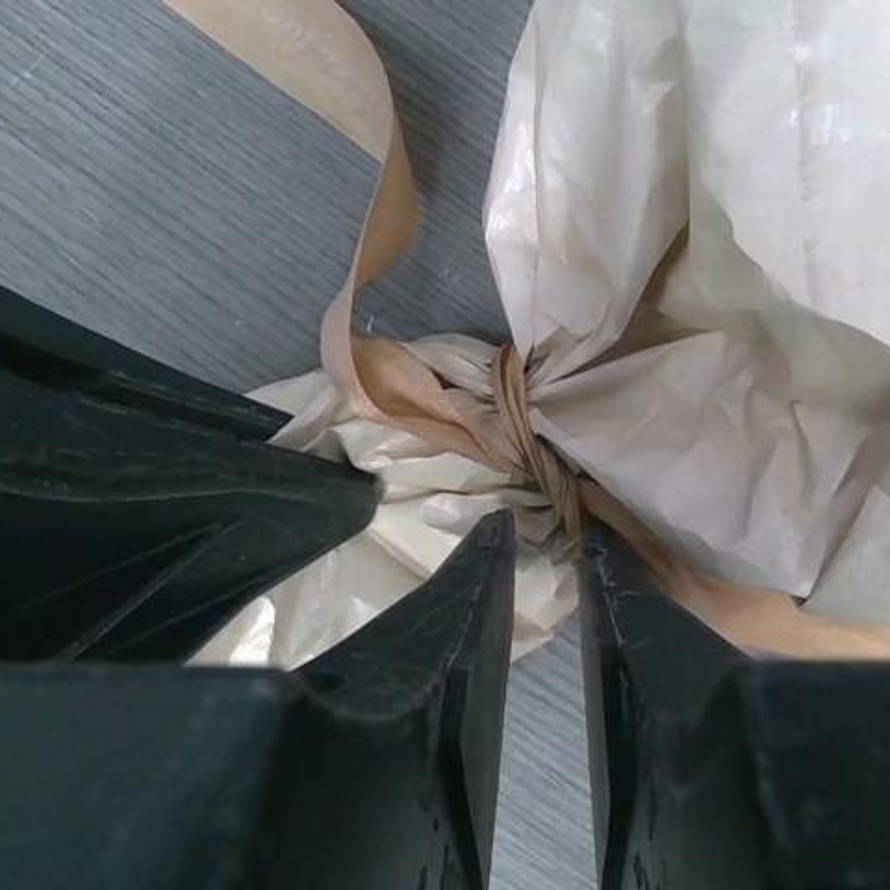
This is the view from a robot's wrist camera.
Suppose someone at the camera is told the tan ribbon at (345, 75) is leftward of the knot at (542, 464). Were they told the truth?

yes

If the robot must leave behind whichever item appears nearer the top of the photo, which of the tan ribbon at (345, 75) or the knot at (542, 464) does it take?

the knot

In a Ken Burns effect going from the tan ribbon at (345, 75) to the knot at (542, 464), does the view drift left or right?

right

